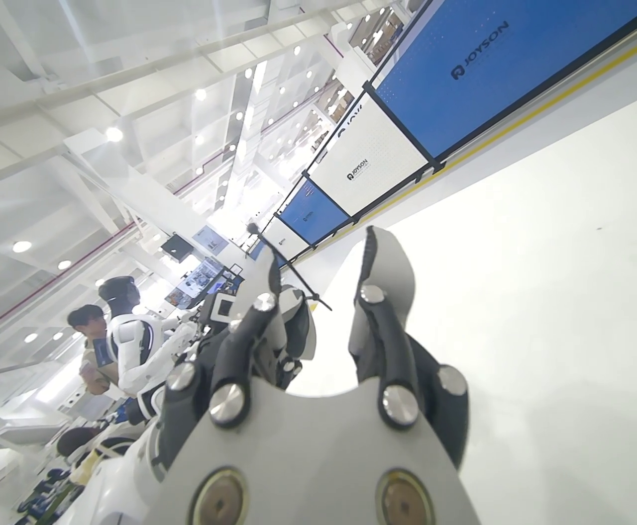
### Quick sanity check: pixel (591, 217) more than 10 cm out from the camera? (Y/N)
Y.

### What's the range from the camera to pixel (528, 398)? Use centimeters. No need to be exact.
18

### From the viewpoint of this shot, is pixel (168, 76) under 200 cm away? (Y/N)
N.

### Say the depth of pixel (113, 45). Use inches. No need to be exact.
99

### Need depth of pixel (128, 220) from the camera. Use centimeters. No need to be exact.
400

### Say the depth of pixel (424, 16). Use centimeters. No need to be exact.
140

